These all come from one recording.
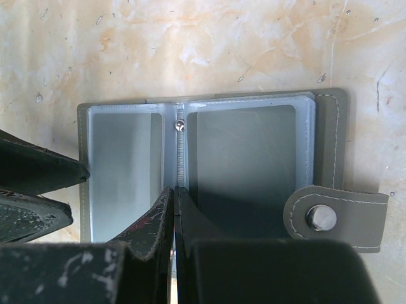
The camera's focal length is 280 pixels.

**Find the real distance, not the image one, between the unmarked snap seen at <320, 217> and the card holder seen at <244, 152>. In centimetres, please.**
4.3 centimetres

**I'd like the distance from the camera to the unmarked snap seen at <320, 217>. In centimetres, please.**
11.6 centimetres

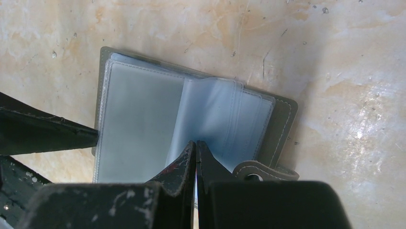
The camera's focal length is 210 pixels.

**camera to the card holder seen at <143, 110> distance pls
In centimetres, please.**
15.7 centimetres

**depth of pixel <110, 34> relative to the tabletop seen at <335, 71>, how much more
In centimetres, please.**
7.0 centimetres

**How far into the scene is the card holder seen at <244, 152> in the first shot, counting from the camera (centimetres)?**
13.3 centimetres

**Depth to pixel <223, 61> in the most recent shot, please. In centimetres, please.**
14.0 centimetres

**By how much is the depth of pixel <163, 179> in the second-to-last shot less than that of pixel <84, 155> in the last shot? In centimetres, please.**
7.6 centimetres

